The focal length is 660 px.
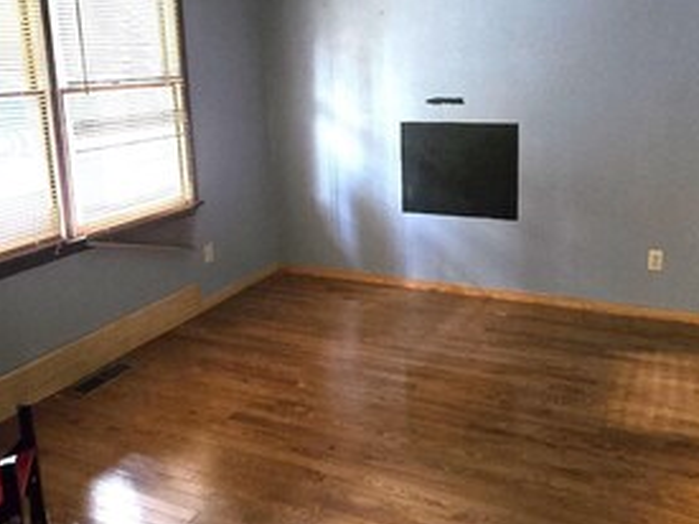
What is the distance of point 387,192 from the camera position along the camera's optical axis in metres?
4.32

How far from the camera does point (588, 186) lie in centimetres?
372

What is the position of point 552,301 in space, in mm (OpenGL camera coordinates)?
(1230, -217, -3992)

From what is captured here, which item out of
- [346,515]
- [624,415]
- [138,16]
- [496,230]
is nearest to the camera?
[346,515]

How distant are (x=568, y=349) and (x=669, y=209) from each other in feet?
3.22

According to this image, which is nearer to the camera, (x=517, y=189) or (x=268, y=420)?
(x=268, y=420)

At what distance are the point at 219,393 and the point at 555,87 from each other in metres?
2.43

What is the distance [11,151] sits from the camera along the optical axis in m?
2.83

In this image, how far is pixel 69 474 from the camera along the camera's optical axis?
259cm

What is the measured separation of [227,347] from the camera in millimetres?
3628

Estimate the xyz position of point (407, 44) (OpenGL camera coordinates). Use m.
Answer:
(0.37, 1.36, -3.95)

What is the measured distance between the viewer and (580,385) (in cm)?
306

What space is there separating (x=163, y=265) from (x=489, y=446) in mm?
2102

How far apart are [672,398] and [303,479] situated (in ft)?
5.40

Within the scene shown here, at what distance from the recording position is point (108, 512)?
2374 mm

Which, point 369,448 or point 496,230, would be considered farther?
point 496,230

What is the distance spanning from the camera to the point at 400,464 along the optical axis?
256 centimetres

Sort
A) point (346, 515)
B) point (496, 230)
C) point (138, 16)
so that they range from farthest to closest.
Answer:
point (496, 230)
point (138, 16)
point (346, 515)

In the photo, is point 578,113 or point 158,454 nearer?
point 158,454

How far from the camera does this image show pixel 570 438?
105 inches

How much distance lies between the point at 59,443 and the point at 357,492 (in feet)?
4.10

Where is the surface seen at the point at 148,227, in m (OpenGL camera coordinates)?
(-1.10, 0.21, -3.64)

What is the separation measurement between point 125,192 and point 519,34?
2.36 meters
